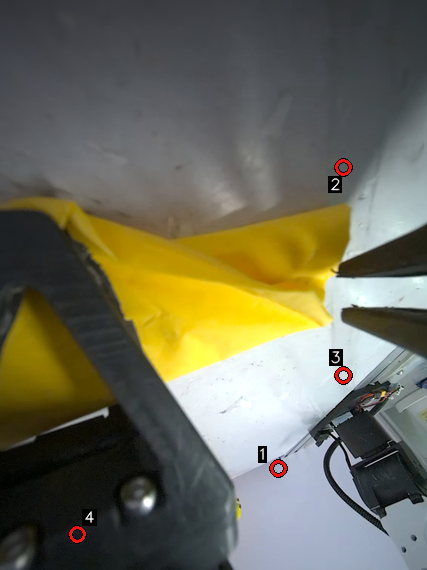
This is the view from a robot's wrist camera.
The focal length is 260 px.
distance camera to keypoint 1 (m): 0.638
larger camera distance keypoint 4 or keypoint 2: keypoint 2
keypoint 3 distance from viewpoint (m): 0.272
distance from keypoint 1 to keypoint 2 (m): 0.764
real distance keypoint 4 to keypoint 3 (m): 0.279
